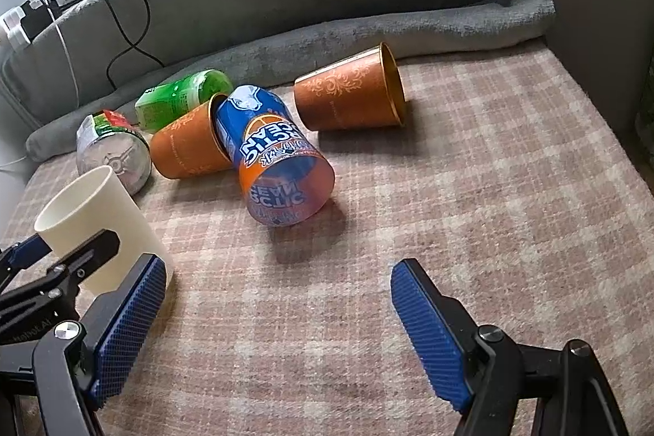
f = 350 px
> Width of the blue-orange cup please.
around 56 millimeters
> Where along the depth axis is the blue-orange cup, counting from the camera?
around 233 millimeters
